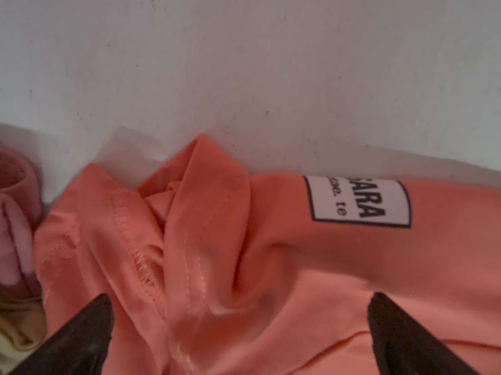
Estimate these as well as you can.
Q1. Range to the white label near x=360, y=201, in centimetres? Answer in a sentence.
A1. Relative to the camera, the white label near x=360, y=201 sits at a depth of 9.5cm.

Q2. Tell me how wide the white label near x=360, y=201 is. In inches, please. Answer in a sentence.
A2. To fit around the white label near x=360, y=201, the fingers should spread 0.6in.

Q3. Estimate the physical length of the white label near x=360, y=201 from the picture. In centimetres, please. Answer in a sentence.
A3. The estimate for the length of the white label near x=360, y=201 is 3.7cm.

